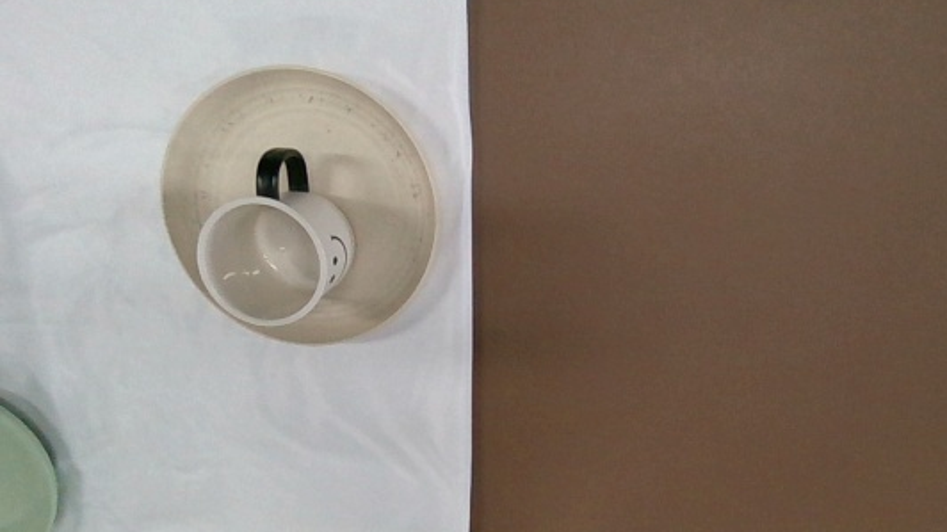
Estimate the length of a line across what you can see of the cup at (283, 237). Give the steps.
True size ≈ 11.4 cm
Edges: (219, 305), (322, 196)
Size in pixels = √((322 - 219)² + (305 - 196)²) = 150 px
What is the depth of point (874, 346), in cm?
60.2
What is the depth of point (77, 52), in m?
0.552
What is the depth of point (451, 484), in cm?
64.6
